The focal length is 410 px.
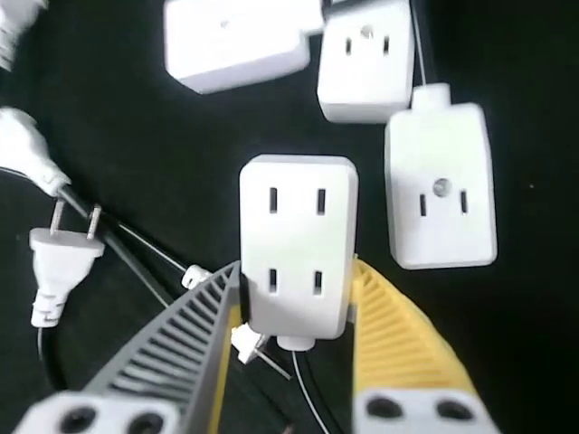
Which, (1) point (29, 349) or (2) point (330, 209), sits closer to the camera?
(2) point (330, 209)

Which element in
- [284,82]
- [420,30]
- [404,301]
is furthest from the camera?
[284,82]

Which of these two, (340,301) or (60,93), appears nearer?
(340,301)

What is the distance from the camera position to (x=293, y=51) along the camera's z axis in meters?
0.14

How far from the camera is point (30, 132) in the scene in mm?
172

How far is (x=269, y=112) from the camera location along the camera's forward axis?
0.528 feet

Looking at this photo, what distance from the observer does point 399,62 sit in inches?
5.31

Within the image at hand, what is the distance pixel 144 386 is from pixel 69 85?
14.6cm

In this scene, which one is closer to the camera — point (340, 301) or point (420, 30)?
point (340, 301)

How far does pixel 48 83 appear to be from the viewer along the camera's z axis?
0.18 meters

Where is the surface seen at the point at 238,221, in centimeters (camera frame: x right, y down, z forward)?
(-1.6, 0.4, 15.9)

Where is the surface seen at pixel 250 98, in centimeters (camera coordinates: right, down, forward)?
(-1.2, -4.5, 16.3)

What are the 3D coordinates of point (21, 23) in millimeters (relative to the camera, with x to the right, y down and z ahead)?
(-113, -82, 179)

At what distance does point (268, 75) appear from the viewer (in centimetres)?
15.1

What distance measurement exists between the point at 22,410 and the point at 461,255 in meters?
0.18

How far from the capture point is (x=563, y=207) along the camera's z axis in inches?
5.50

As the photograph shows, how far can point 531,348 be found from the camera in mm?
138

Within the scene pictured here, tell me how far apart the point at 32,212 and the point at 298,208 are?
12.8 centimetres

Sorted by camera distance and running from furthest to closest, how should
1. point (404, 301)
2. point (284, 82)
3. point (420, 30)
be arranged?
point (284, 82), point (420, 30), point (404, 301)

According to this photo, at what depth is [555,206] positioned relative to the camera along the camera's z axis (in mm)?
140

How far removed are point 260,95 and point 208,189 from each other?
0.04 metres

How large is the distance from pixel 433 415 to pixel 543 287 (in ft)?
0.30

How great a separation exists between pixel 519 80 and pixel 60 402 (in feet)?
0.54
